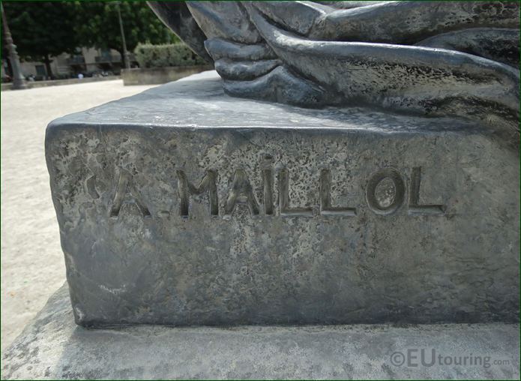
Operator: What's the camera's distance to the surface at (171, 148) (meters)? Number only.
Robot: 0.574
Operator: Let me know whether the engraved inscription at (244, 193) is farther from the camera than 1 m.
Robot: No.
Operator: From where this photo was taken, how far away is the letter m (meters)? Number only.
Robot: 0.586
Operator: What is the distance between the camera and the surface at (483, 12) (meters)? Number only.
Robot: 0.600
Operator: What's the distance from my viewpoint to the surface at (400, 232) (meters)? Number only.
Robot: 0.593
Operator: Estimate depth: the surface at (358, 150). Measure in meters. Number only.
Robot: 0.573
